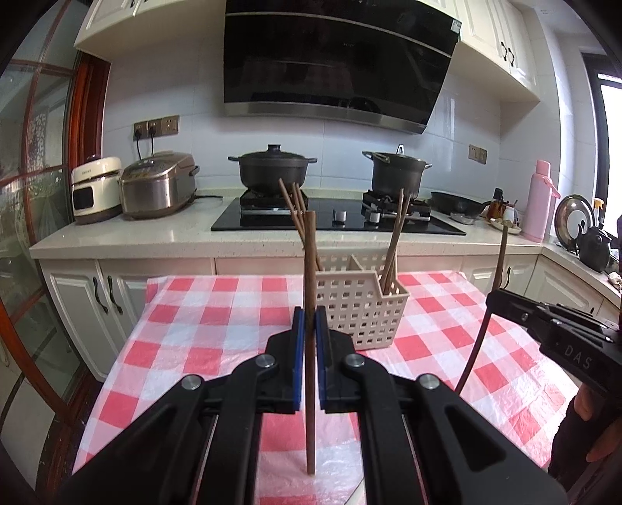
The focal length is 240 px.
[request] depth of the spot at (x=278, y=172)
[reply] 690 mm
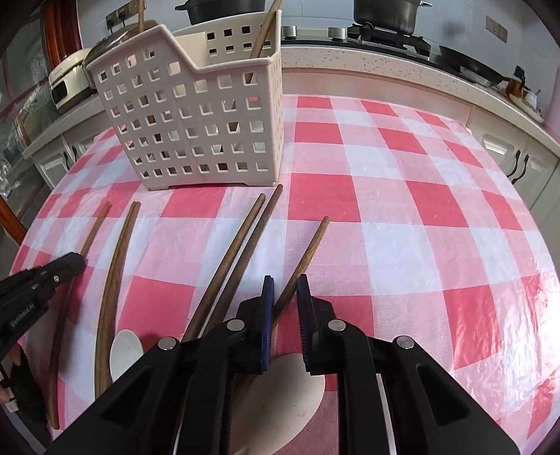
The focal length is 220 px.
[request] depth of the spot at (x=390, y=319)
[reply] 113 mm
